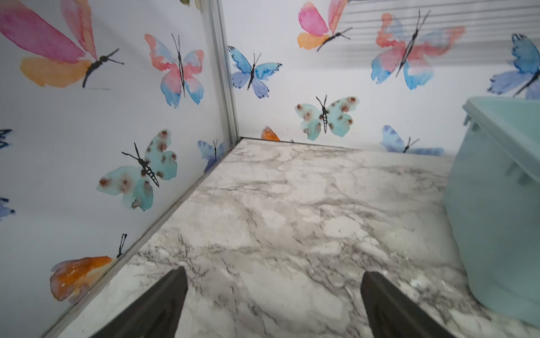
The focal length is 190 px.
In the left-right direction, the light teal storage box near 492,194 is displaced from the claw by 8.1 in right.
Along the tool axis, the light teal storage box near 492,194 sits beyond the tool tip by 3.4 in.
